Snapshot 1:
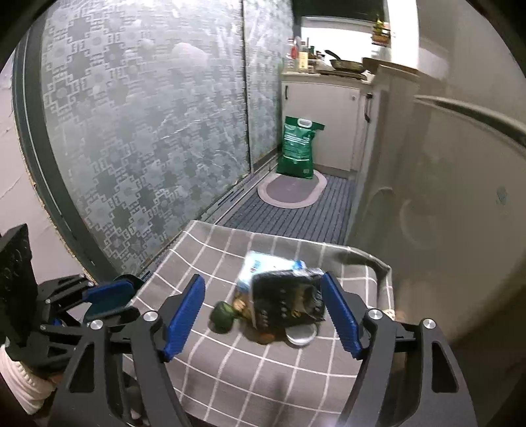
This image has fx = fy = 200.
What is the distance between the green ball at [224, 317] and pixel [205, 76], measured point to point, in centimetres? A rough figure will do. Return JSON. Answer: {"estimate_cm": 80}
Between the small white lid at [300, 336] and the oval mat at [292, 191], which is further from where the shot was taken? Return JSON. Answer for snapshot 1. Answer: {"estimate": "oval mat"}
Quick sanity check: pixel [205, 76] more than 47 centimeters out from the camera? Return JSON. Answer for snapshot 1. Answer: {"estimate": true}
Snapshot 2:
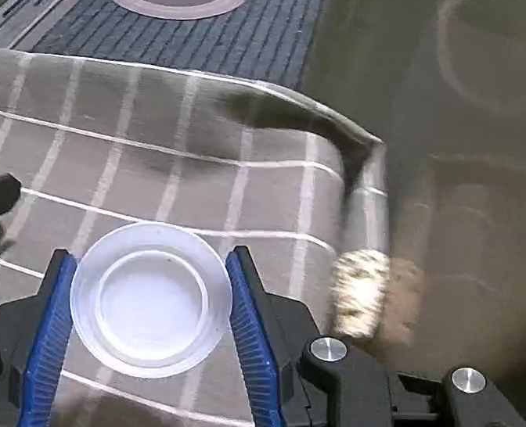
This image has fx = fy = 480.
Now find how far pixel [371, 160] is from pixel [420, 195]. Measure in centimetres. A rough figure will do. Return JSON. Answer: {"estimate_cm": 4}
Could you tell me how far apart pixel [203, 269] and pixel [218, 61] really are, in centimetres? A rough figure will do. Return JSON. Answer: {"estimate_cm": 89}
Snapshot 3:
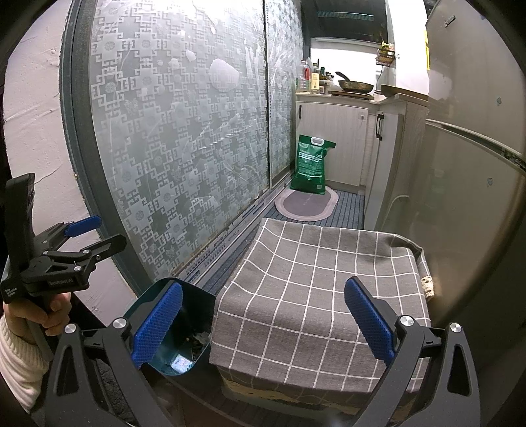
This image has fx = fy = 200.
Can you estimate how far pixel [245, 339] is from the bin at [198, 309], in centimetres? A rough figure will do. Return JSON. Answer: {"estimate_cm": 37}
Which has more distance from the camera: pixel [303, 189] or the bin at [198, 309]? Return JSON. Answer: {"estimate": "pixel [303, 189]"}
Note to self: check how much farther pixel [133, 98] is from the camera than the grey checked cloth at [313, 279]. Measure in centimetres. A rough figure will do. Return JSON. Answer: {"estimate_cm": 9}
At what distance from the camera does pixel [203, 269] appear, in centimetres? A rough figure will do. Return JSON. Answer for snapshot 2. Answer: {"estimate_cm": 12}
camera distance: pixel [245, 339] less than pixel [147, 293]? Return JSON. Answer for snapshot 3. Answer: {"estimate": true}
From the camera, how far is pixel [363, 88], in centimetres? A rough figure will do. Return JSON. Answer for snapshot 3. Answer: {"estimate_cm": 116}
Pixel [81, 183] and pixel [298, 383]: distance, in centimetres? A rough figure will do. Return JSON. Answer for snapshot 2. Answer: {"estimate_cm": 18}
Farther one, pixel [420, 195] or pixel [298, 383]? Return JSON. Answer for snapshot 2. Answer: {"estimate": "pixel [420, 195]"}
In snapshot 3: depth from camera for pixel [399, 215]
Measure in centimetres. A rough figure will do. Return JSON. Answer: {"estimate_cm": 53}
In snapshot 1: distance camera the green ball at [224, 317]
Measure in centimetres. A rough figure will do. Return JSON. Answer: {"estimate_cm": 19}
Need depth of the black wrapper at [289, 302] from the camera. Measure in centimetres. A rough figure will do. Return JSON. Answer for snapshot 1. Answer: {"estimate_cm": 18}
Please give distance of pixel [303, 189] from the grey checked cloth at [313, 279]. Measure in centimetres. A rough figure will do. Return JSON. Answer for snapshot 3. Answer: {"estimate_cm": 126}
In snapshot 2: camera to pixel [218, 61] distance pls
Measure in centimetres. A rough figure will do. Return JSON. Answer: {"estimate_cm": 95}
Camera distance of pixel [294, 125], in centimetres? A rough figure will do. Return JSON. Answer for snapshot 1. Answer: {"estimate_cm": 126}
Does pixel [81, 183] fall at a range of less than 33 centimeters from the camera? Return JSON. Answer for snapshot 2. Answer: {"estimate": true}
